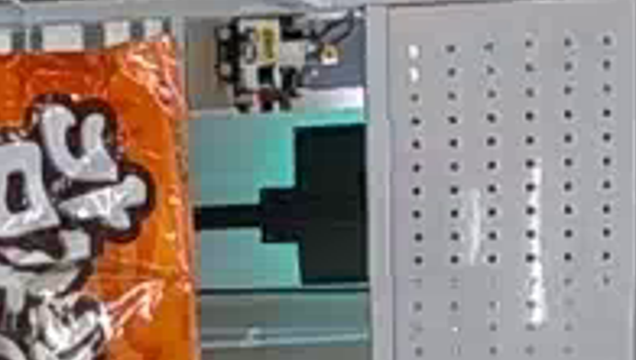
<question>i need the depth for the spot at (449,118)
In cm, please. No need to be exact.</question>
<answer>I'd estimate 50 cm.</answer>
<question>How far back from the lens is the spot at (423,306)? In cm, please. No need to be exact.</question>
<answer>I'd estimate 50 cm.</answer>
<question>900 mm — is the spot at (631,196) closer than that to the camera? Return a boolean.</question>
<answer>True</answer>
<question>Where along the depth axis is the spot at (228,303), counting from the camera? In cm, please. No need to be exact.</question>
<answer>Looks like 217 cm.</answer>
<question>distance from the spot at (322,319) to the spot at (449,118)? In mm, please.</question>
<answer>Looks like 1732 mm.</answer>
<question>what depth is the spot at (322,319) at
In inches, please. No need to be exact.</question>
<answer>Close to 85 in.</answer>
